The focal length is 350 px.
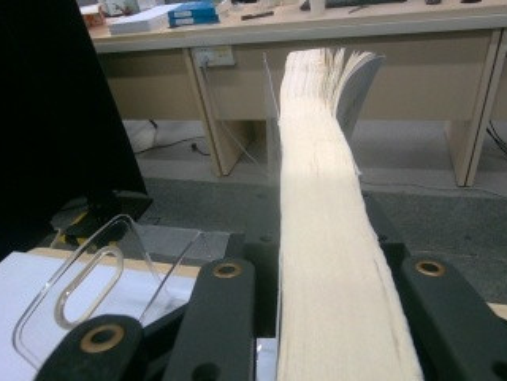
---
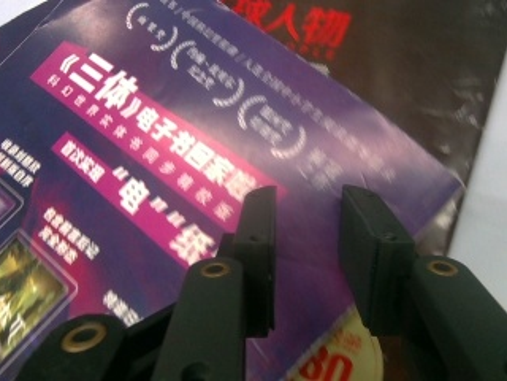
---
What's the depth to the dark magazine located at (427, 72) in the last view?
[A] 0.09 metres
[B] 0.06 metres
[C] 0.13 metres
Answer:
C
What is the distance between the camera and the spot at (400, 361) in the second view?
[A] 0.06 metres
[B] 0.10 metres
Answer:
B
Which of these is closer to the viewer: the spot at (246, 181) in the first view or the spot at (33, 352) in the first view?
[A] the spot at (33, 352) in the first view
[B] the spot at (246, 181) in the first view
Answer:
A
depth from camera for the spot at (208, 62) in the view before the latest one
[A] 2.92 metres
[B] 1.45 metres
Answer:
B
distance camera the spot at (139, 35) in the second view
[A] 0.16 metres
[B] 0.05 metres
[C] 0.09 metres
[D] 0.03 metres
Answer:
A
